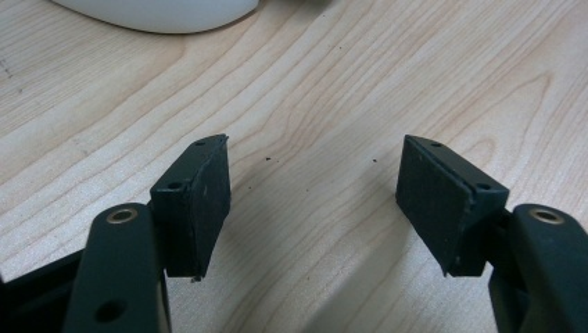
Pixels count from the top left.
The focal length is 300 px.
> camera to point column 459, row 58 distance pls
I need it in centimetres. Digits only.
13.4
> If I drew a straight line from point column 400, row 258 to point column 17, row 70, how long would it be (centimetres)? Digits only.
17.2
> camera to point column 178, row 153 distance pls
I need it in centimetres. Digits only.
11.2
